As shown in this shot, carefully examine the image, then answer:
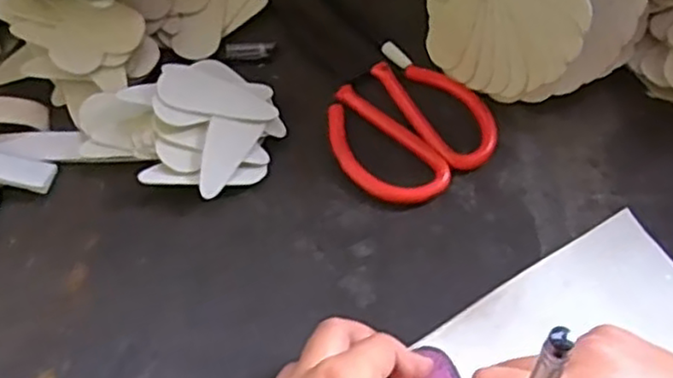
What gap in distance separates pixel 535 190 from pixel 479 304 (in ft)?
0.275

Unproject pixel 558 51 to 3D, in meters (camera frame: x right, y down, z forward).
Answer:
(0.127, -0.079, 0.378)

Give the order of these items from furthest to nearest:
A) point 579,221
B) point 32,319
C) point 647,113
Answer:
1. point 647,113
2. point 579,221
3. point 32,319

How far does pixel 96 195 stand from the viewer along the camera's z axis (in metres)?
0.395

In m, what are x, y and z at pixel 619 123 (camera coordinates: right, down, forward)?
(0.181, -0.042, 0.423)

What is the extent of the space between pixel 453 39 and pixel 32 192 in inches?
10.70

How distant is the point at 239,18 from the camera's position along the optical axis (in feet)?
1.517

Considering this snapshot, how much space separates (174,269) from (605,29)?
0.286 meters

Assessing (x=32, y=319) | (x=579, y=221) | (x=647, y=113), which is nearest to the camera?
(x=32, y=319)

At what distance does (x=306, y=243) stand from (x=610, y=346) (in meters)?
0.170

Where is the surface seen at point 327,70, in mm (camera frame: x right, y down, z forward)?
(-6, -80, 448)

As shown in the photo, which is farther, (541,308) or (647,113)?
(647,113)

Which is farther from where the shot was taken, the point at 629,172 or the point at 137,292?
the point at 629,172

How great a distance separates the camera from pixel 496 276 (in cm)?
36.9

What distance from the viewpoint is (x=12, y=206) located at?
39.4 centimetres

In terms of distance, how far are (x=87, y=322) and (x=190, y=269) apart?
0.055 m

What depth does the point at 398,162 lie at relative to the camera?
15.97 inches

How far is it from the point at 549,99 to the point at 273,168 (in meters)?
0.181

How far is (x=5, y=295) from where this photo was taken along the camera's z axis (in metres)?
0.360

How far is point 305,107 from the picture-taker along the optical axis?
16.87 inches

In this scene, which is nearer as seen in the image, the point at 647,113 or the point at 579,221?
the point at 579,221

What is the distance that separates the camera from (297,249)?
0.378 metres

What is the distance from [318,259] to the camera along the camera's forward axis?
0.375 m
